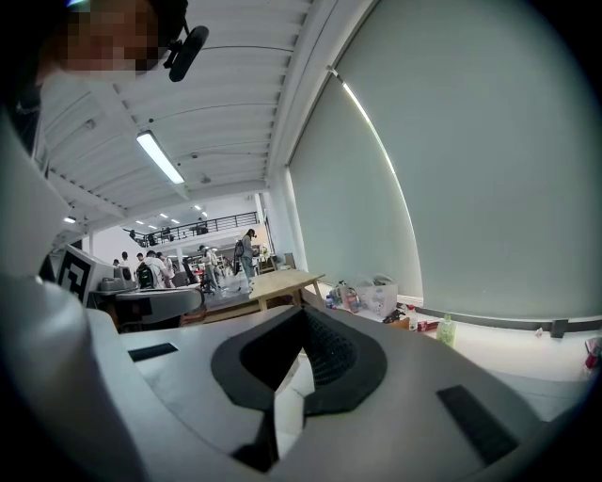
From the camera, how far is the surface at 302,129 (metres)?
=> around 1.605 metres
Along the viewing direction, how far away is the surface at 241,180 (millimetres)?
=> around 3087 millimetres
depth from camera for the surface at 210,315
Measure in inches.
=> around 94.2 inches
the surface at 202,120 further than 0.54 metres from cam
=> yes
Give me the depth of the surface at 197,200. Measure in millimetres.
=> around 2794 millimetres
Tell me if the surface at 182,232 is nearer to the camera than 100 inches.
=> no
